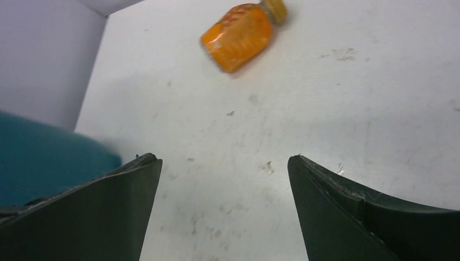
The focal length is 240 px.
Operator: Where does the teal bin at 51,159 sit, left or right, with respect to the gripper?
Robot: left
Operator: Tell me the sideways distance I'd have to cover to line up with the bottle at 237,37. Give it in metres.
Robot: 0.015 right
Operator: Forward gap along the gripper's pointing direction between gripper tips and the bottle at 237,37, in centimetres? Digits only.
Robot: 20.2
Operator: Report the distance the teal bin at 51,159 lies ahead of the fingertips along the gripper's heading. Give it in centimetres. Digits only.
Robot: 9.7
